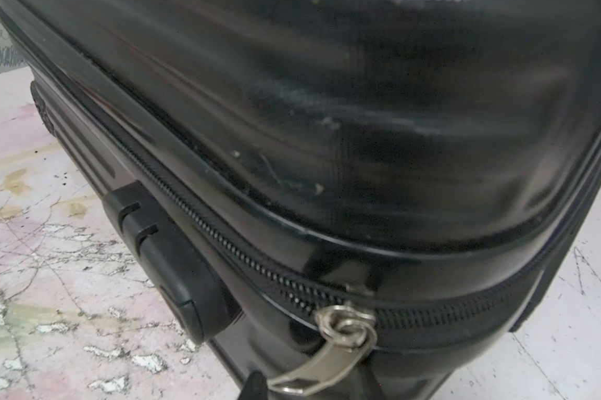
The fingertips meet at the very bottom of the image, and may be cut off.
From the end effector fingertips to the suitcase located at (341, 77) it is 8 cm.
